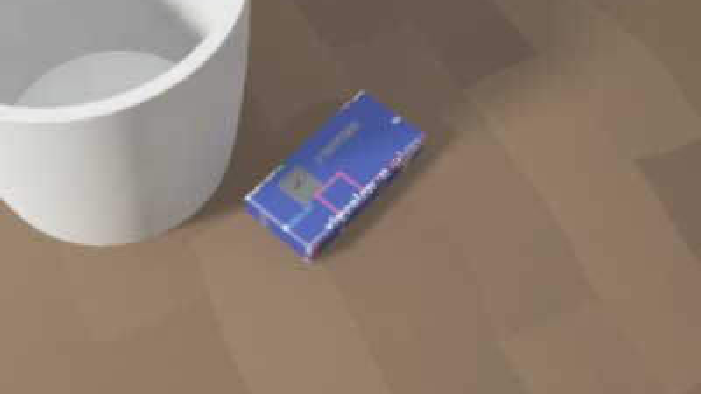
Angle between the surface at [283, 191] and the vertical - 90°
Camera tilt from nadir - 30°
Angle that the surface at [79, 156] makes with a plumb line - 2°
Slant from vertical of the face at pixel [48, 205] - 6°
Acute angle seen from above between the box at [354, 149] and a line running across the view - 50°
